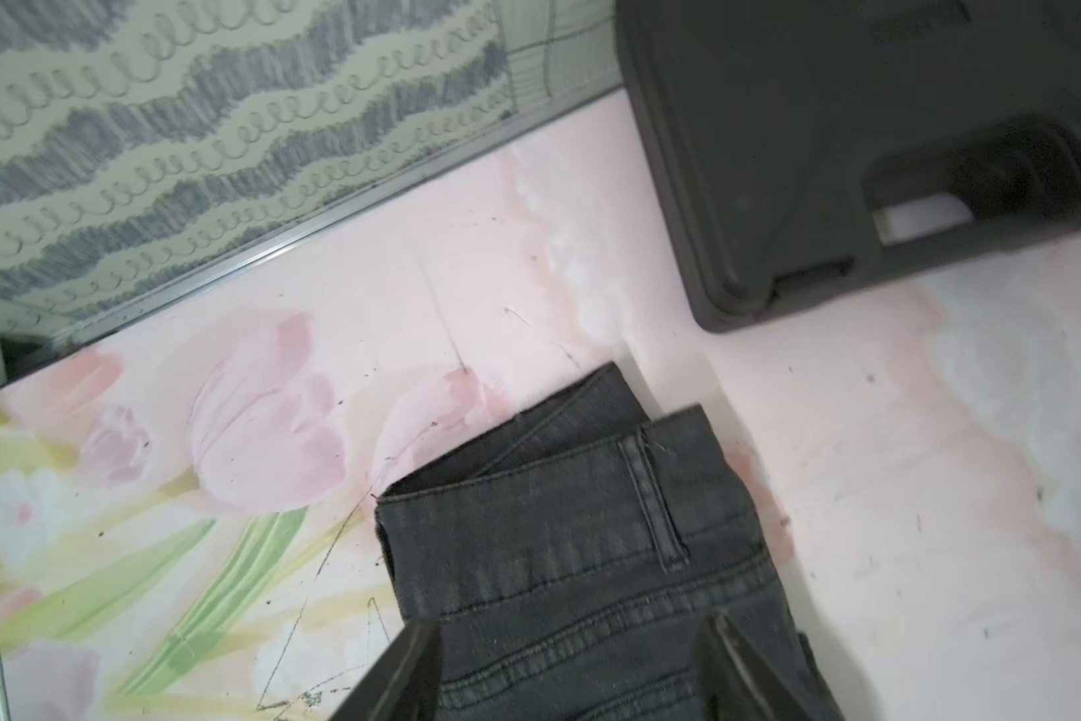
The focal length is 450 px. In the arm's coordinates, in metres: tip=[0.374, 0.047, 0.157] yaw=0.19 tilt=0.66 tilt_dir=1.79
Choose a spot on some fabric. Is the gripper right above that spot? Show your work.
Fabric: pixel (569, 539)
Spot straight below the gripper: (577, 550)
Error right in the image: about -0.004 m
Error up in the image: about 0.006 m
Image right, in the arm's axes = (cos(yaw), sin(yaw)) = (cos(0.19), sin(0.19)) = (0.982, 0.189)
Image up, in the arm's axes = (-sin(yaw), cos(yaw)) = (-0.189, 0.982)
Move = error right * image right + error up * image up = -0.004 * (0.982, 0.189) + 0.006 * (-0.189, 0.982) = (-0.005, 0.005) m
New position = tip + move = (0.374, 0.047) + (-0.005, 0.005) = (0.369, 0.052) m
Length of the move = sqrt((-0.005)^2 + 0.005^2) = 0.007 m
Lined up (within 0.02 m)? 0.007 < 0.02, so yes
